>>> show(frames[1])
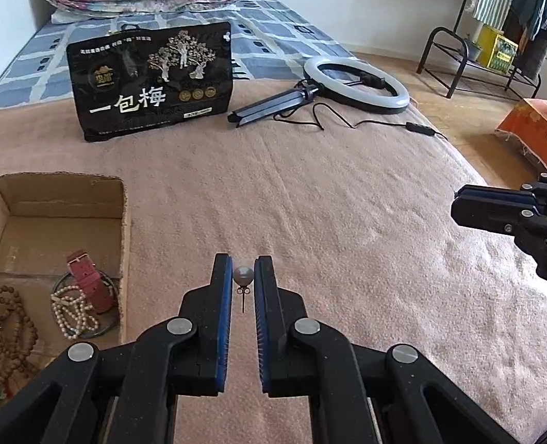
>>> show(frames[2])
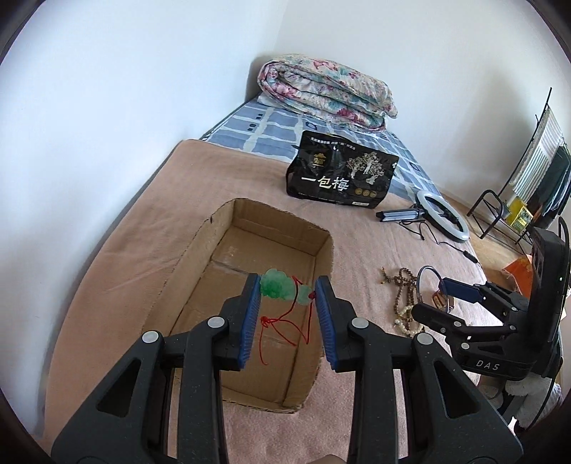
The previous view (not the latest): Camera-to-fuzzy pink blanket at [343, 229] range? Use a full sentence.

Measured from the camera, the fuzzy pink blanket at [343, 229] is 37.8 cm away.

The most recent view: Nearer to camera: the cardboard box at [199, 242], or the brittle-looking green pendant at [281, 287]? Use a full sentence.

Depth-wise, of the cardboard box at [199, 242] and the brittle-looking green pendant at [281, 287], the nearer is the brittle-looking green pendant.

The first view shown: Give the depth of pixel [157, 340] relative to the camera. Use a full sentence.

From where the picture was taken, pixel [157, 340] is about 6.9 cm away.

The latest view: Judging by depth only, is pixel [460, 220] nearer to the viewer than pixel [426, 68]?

yes

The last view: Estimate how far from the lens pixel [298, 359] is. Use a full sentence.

The estimated depth of pixel [298, 359] from the camera is 23.1 cm.

